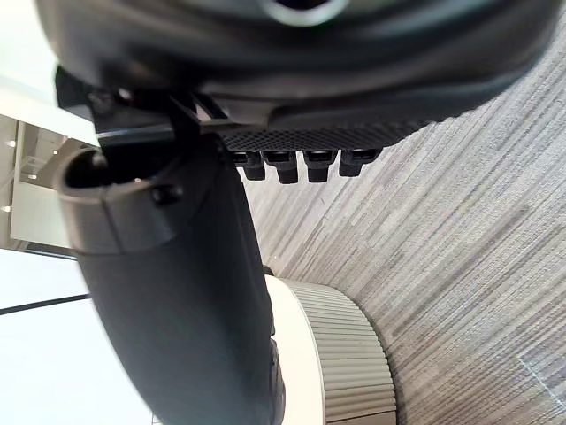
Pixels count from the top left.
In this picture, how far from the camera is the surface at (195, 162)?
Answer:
It's roughly 1.8 inches from the lens.
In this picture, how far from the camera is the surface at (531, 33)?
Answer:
It's roughly 1.5 inches from the lens.
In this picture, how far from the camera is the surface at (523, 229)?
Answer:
It's roughly 21.0 inches from the lens.
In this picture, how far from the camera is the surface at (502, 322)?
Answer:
It's roughly 21.3 inches from the lens.
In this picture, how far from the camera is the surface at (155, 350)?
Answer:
It's roughly 2.1 inches from the lens.
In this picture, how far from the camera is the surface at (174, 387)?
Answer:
It's roughly 2.2 inches from the lens.
